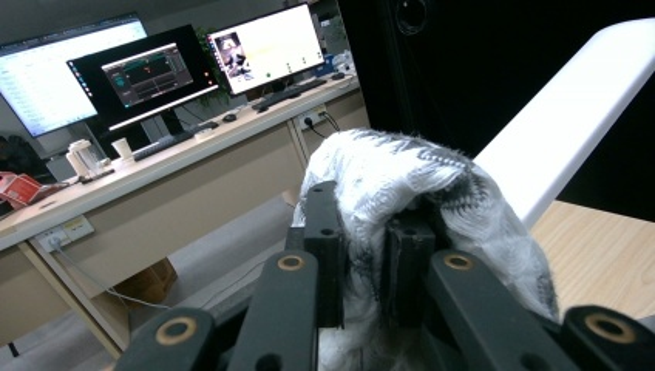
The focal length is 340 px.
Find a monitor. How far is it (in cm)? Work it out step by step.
Location: (264, 50)
Edge pixels: (219, 65), (315, 33)
Apparent size = √((315 − 219)² + (65 − 33)²) = 101 px
Actual size ≈ 59.2 cm
Distance from the camera = focal length × actual size ÷ apparent size = 340 × 59.2 ÷ 101 = 199.3 cm
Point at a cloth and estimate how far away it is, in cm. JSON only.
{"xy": [388, 181], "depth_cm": 8.2}
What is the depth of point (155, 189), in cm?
145.9
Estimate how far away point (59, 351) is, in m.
1.735
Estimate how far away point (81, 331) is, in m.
1.831
